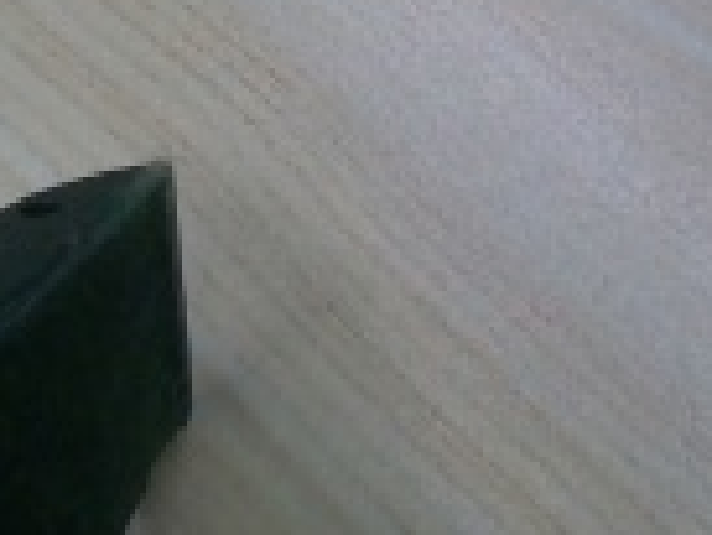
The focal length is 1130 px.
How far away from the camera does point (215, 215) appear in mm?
113

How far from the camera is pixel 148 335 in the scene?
8.3 centimetres

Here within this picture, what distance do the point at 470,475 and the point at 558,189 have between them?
2.8cm

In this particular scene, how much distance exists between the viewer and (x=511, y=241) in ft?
0.347

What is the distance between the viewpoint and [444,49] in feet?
0.376

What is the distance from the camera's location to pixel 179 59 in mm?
120

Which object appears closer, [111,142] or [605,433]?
[605,433]

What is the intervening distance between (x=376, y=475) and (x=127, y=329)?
1.19 inches

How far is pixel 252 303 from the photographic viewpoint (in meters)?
0.109

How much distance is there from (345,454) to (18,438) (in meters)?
0.038

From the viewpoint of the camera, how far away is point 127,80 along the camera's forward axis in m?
0.120

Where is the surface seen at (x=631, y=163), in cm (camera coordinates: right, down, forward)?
(2.6, -1.0, 10.6)

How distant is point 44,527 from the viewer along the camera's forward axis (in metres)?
0.072

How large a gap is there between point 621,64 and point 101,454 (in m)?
0.061

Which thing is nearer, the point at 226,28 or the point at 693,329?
the point at 693,329

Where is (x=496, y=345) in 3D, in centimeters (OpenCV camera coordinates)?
(1.3, 0.7, 10.2)

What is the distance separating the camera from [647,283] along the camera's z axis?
0.334 feet

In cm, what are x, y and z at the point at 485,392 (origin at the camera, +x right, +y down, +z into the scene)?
(1.2, 1.1, 10.1)
